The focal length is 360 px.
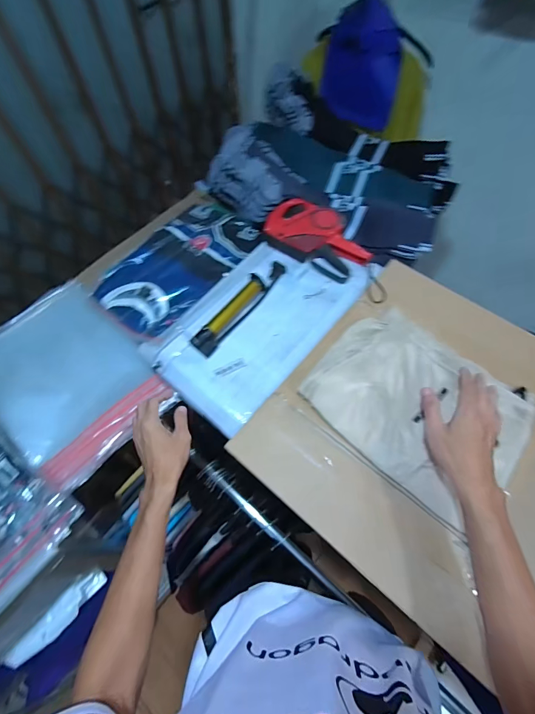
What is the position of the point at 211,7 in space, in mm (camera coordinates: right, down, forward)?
(-235, -1461, 1500)

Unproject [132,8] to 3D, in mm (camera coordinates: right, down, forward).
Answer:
(-503, -1295, 1329)

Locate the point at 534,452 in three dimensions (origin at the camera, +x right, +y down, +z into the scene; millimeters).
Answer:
(482, 173, 655)

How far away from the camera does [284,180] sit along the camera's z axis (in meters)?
0.82

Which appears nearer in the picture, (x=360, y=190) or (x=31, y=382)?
(x=31, y=382)

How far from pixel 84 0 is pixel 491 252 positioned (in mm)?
1965

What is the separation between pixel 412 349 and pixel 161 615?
1267 millimetres

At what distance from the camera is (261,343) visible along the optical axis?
2.258ft

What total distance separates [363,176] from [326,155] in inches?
4.21

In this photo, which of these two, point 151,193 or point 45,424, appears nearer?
point 45,424

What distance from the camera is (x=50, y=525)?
47.3cm

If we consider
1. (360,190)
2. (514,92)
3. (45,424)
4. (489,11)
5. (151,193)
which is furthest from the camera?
(151,193)

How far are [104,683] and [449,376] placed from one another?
60.5 centimetres

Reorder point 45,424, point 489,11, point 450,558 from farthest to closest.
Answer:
point 489,11 → point 45,424 → point 450,558

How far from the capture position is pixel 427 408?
50.4 cm

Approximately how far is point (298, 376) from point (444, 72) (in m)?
1.42

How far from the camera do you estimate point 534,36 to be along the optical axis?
3.591 ft

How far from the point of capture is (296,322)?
707 millimetres

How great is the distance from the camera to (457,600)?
48.6 cm

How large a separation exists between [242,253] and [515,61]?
3.868 ft

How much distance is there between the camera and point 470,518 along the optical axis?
432 millimetres

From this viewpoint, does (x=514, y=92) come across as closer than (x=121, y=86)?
Yes

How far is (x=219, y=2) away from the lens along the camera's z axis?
1.50m
